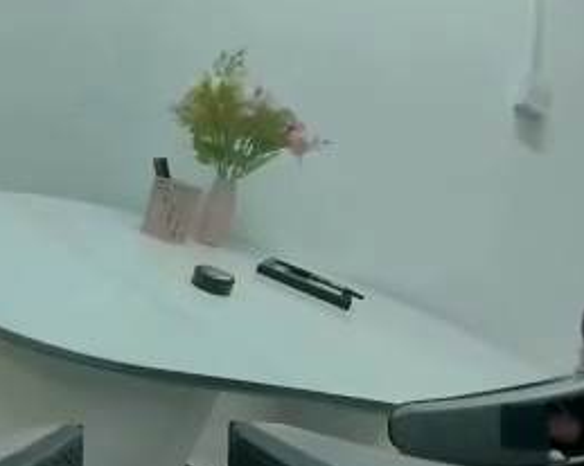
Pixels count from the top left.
Do you think the surface at [21, 275] or the surface at [337, 160] is closer to the camera?
Answer:
That would be the surface at [21, 275].
The surface at [204, 3] — depth? Answer in cm.
Answer:
Depth: 74.3 cm.
Estimate the extra distance from the camera to the surface at [296, 318] compared with the surface at [98, 417]. Answer in cm.
Answer:
The surface at [296, 318] sits 15.4 cm further back.
